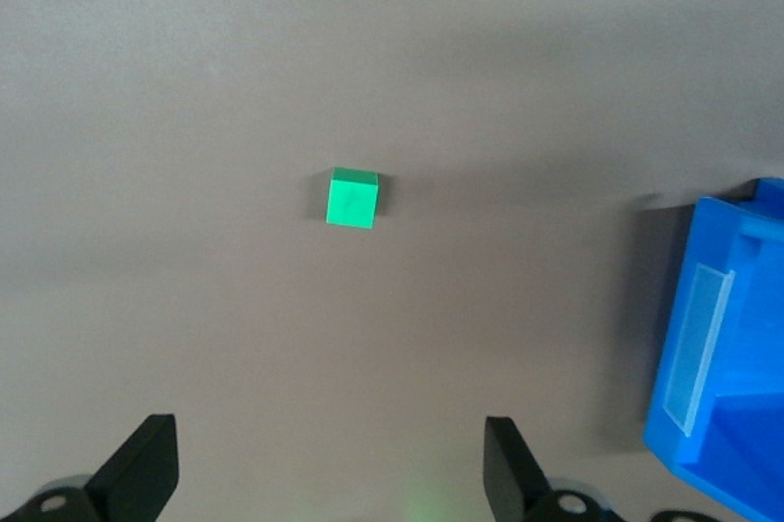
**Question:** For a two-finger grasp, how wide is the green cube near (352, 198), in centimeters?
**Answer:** About 3.5 cm

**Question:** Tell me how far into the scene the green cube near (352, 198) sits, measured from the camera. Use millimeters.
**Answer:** About 395 mm

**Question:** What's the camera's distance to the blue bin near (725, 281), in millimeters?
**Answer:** About 373 mm

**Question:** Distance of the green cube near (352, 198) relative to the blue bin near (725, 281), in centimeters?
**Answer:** About 27.6 cm

